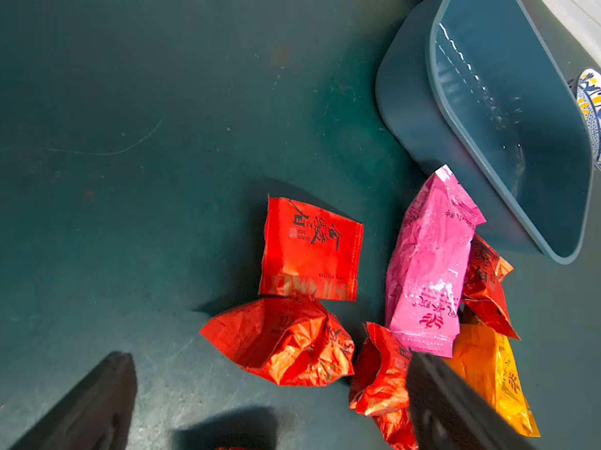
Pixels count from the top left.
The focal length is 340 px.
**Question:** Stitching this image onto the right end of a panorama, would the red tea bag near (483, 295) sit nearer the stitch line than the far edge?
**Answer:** no

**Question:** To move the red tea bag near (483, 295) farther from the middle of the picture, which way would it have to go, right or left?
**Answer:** right

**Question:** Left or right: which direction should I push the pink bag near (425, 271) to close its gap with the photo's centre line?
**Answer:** left

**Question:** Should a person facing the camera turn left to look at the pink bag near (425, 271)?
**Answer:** yes

